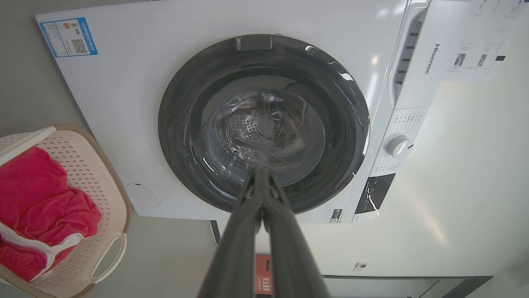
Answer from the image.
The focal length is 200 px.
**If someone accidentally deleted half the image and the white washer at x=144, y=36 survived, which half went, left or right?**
right

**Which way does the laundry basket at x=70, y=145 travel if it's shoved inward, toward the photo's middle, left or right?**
right

